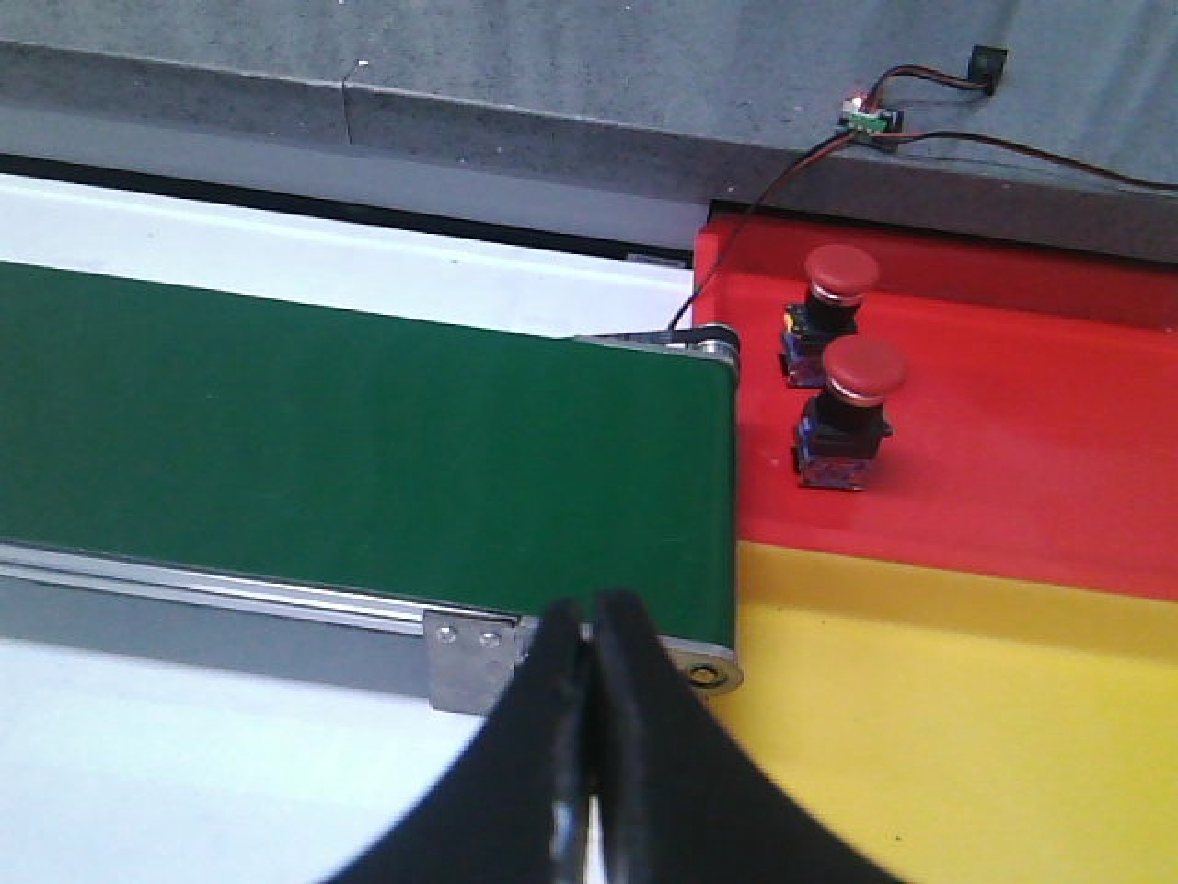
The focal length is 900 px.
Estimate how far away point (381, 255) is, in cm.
57.0
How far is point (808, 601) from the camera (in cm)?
40.7
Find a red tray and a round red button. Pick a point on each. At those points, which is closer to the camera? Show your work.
Red tray: pixel (1027, 465), depth ~ 48.1 cm
Round red button: pixel (866, 367), depth ~ 41.2 cm
Depths: 41.2 < 48.1
Closer: round red button
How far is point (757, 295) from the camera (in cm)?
56.6
